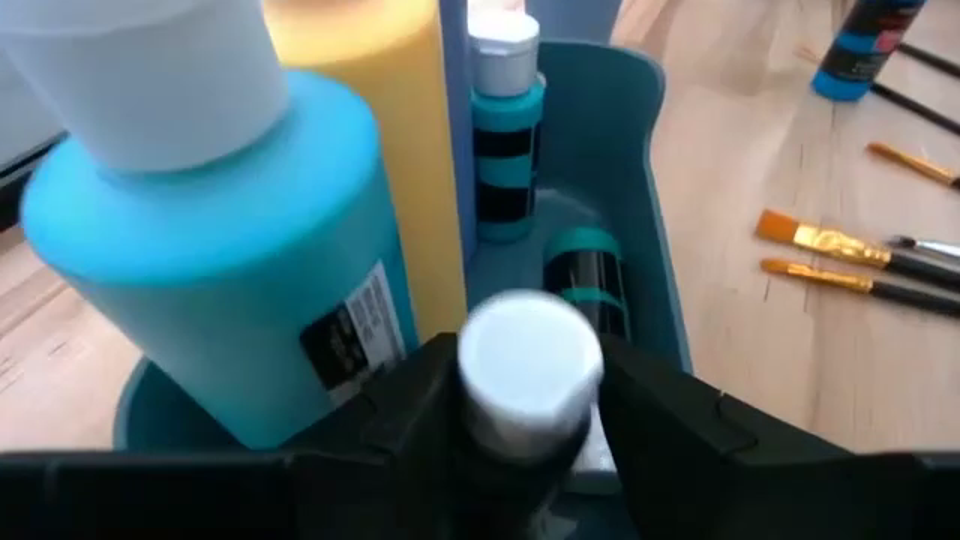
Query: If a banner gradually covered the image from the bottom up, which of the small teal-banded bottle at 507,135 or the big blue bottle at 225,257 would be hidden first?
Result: the big blue bottle
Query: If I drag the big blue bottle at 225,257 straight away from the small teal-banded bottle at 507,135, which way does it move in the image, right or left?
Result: left
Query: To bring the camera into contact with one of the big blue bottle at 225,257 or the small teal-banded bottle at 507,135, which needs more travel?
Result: the small teal-banded bottle
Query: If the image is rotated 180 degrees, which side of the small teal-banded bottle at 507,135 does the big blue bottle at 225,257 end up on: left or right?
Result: right
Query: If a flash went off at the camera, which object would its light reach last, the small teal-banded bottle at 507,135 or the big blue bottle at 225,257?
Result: the small teal-banded bottle
